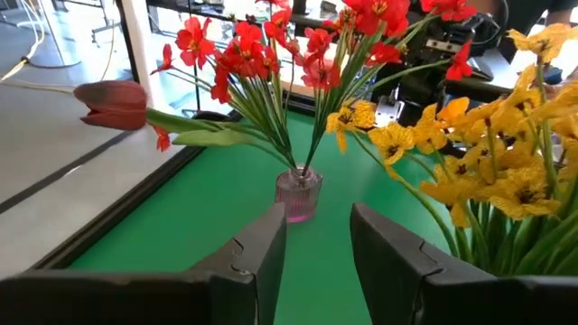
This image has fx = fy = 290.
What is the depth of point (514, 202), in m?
0.146
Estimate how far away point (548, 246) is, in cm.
15.0
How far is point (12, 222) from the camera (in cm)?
133.5
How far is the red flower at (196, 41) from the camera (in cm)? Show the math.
True span ≈ 3.1 cm
Endpoints: (177, 45), (209, 40)
Apparent span = sqrt((209 - 177)^2 + (45 - 40)^2) = 32 px
Distance = focal length * true span / apparent span = 290 * 3.1 / 32 = 28.1 cm
